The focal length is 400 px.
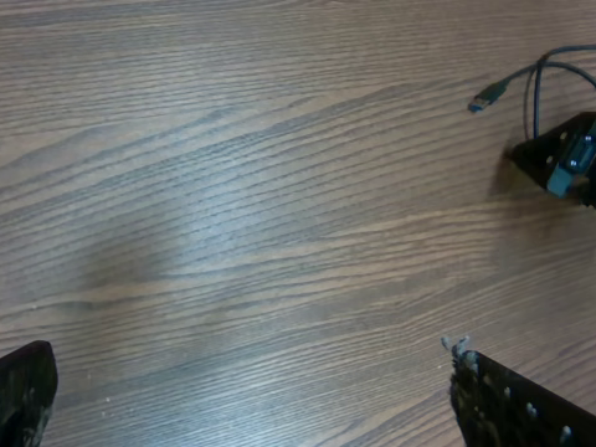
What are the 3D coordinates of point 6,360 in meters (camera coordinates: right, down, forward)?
(-0.058, 0.027, 0.075)

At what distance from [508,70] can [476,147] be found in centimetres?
8.9

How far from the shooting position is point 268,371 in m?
0.33

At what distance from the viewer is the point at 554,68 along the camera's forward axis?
435 mm

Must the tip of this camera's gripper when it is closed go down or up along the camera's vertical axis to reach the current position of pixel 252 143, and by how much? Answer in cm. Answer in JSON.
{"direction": "up", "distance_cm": 10.0}

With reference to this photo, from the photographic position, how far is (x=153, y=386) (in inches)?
11.86

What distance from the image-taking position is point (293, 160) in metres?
0.34

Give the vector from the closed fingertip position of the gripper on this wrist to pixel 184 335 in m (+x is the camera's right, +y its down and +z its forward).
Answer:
(-0.080, 0.054, 0.215)

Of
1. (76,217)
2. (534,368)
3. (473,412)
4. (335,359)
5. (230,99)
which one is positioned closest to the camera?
(473,412)

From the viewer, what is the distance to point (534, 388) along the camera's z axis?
0.08 meters

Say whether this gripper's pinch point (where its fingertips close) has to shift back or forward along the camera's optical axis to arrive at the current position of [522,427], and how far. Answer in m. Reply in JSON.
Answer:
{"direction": "back", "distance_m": 0.019}

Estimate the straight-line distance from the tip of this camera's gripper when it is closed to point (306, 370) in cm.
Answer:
26.2

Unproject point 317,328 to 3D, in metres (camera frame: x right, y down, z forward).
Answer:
(0.016, 0.089, 0.345)

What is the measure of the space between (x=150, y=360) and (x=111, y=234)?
4.02 inches

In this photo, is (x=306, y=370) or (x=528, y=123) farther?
(x=528, y=123)

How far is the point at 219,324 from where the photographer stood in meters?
0.32

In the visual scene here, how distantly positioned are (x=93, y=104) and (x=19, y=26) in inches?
3.02

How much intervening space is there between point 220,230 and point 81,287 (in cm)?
11.3

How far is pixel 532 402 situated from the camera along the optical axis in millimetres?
74

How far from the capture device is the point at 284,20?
34.5cm

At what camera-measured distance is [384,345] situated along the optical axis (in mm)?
364

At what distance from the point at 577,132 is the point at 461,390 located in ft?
1.04

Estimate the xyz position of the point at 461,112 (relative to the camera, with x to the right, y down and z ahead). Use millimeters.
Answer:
(154, -106, 398)

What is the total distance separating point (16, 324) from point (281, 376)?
0.674ft

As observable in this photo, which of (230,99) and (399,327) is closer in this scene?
(230,99)

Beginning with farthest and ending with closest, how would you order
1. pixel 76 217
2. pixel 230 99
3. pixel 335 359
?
pixel 335 359
pixel 230 99
pixel 76 217
